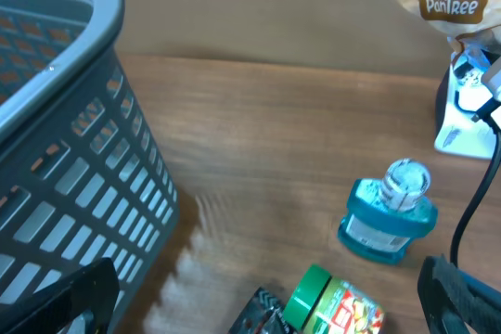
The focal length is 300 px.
Please estimate how far the grey slatted basket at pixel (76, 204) lies ahead of the gripper tips along its pointing axis. No need to be exact. Tell me briefly. Roughly 113 millimeters ahead of the tips.
The grey slatted basket sits on which side of the fingers, left or right? Tell me briefly. My answer: left.
By how much, and which way, is the mouthwash bottle off to the side of the gripper? No need to be exact. Reply in plain English. 105 millimeters to the right to line up with the mouthwash bottle.
Teleop check — nudging the hand 200 millimeters forward, would it still be short of the mouthwash bottle? Return a boolean. False
